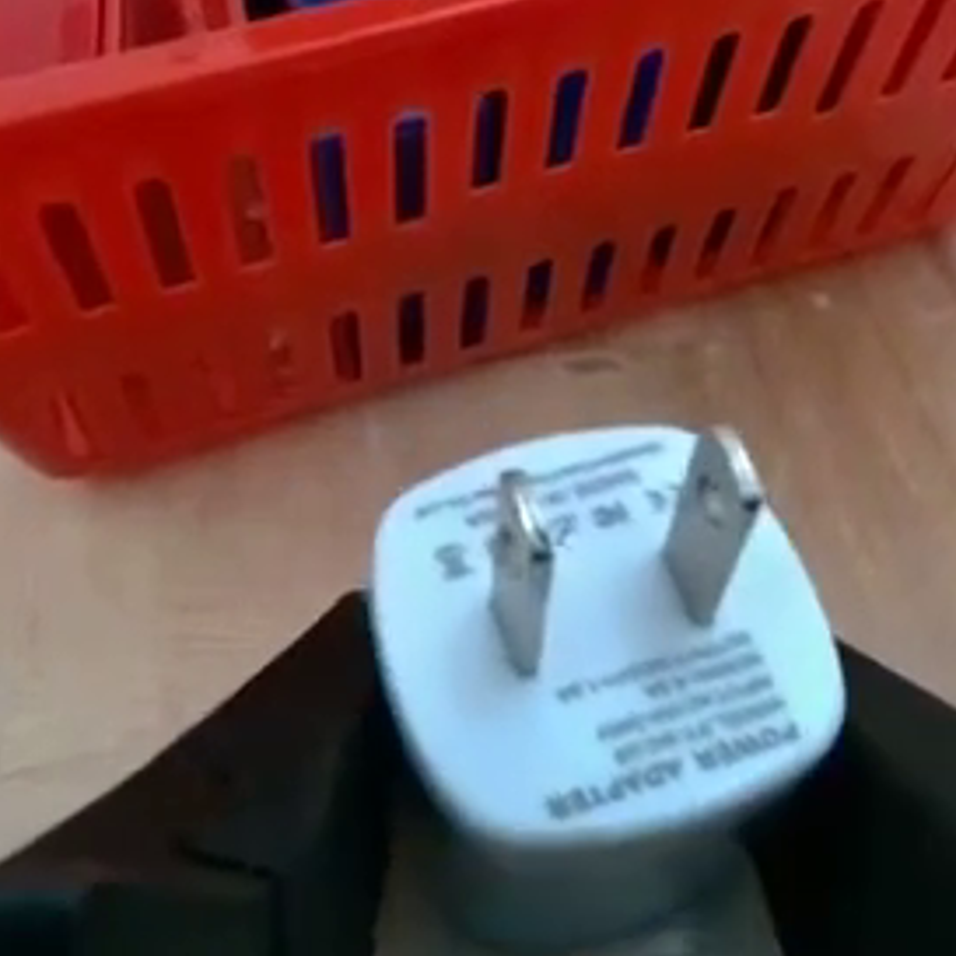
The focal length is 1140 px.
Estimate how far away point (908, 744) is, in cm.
7.6
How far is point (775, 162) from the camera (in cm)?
12.8
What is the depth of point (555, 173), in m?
0.116
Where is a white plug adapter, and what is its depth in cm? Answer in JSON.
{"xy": [604, 677], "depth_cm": 7.1}
